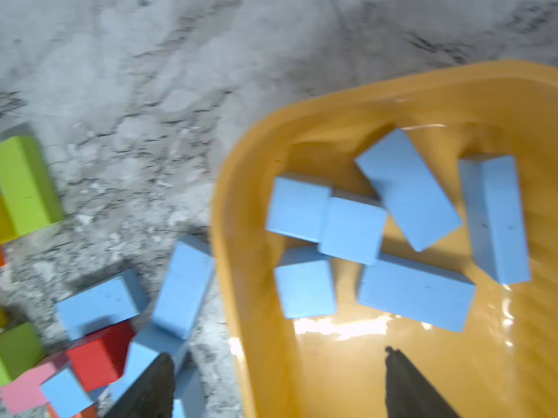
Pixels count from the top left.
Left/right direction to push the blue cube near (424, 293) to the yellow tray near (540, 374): right.
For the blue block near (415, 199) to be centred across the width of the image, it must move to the left.
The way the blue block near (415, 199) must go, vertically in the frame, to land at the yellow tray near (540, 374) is down.
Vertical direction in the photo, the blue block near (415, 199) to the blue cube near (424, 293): down.
